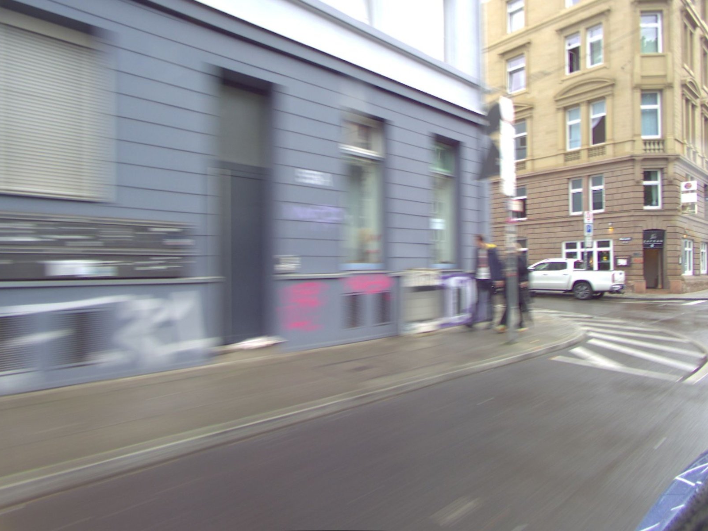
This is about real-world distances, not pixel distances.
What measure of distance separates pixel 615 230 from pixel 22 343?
24.9 metres

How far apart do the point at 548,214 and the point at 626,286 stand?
5436 millimetres

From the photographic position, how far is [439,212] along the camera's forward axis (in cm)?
1028

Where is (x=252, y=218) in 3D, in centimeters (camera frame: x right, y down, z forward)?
(-152, -67, 650)

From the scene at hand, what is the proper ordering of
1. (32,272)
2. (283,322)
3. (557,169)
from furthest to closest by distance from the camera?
(557,169) > (283,322) > (32,272)

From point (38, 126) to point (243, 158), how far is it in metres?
2.52

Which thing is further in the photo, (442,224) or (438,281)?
(442,224)

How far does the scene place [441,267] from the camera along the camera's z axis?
31.4 feet

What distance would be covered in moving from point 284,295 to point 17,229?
131 inches

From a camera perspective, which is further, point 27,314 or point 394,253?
point 394,253

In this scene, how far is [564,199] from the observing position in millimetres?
24561

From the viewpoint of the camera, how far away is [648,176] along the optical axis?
26.5 metres

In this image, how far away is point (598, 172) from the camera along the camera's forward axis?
926 inches

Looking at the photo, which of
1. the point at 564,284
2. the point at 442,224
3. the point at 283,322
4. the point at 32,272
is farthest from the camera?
the point at 564,284

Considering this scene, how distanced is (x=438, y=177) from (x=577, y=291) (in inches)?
519

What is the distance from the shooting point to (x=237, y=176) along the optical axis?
638cm

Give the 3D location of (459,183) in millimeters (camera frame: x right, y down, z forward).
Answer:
(2347, -1761, 9861)

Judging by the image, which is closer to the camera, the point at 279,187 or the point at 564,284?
the point at 279,187

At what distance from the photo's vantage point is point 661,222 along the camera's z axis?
2205cm

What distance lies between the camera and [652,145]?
22148mm

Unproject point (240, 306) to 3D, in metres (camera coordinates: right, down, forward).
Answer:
(-1.65, 0.57, 6.31)

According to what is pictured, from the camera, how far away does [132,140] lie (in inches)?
202

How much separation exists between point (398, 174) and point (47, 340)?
6023 millimetres
